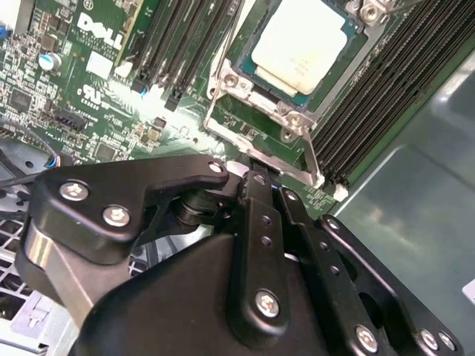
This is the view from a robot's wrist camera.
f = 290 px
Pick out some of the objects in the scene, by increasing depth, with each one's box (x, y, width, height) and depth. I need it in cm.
black chip: [48, 16, 12, 14]; 16.3 cm
black chip: [58, 20, 12, 15]; 16.4 cm
black chip: [41, 35, 15, 17]; 16.6 cm
black RAM slot: [134, 0, 52, 69]; 16.6 cm
silver capacitor: [39, 53, 23, 18]; 16.6 cm
black RAM slot: [314, 0, 161, 183]; 16.8 cm
black RAM slot: [149, 0, 53, 85]; 17.1 cm
black RAM slot: [154, 0, 58, 88]; 17.2 cm
black RAM slot: [166, 0, 77, 111]; 17.7 cm
green circuit board: [0, 0, 407, 217]; 17.9 cm
black chip: [44, 99, 9, 12]; 18.4 cm
black chip: [10, 89, 22, 24]; 18.4 cm
black chip: [154, 117, 12, 11]; 19.2 cm
black chip: [96, 142, 20, 19]; 20.2 cm

